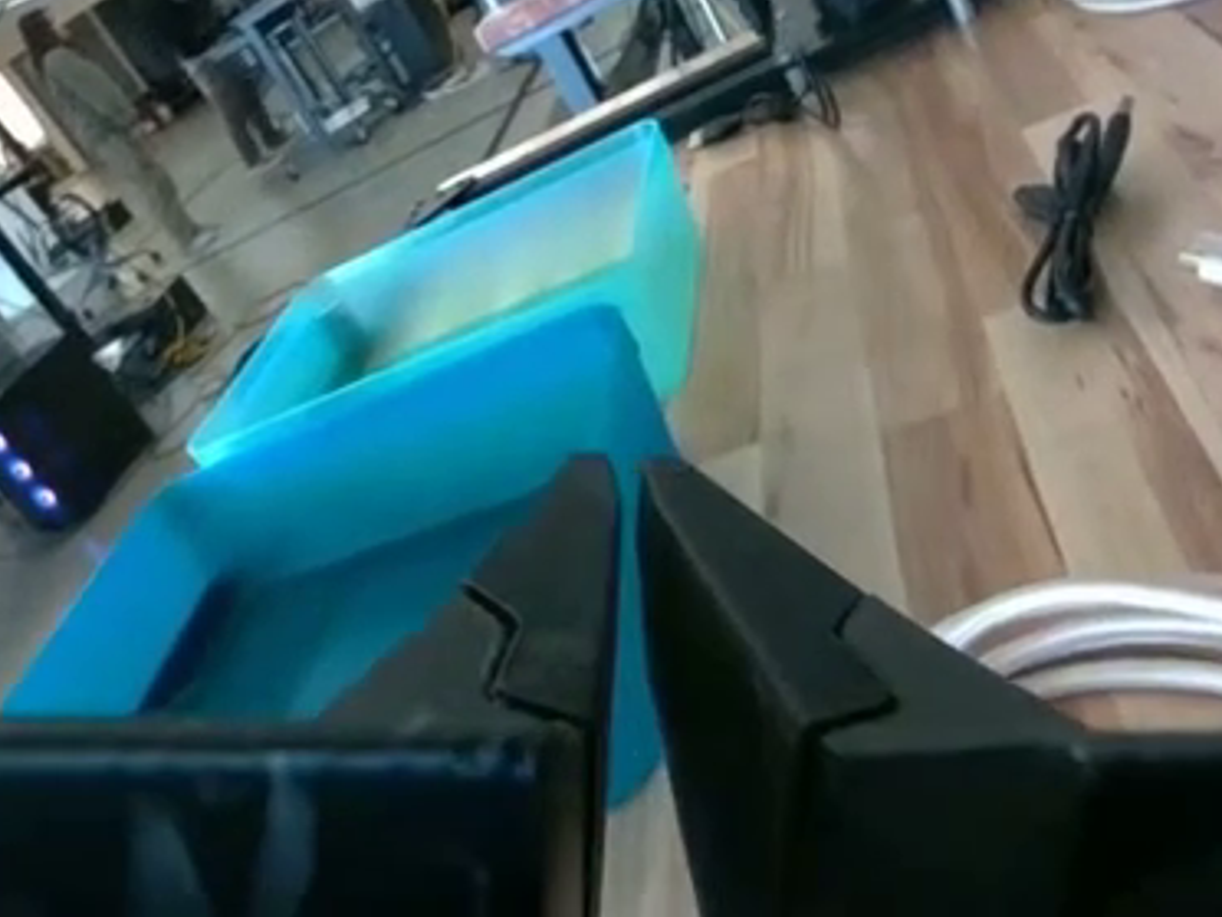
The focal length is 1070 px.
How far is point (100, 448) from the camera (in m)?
3.67
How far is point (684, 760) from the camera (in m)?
0.08
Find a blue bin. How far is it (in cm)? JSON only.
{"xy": [576, 241], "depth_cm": 62.5}
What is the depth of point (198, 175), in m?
5.34
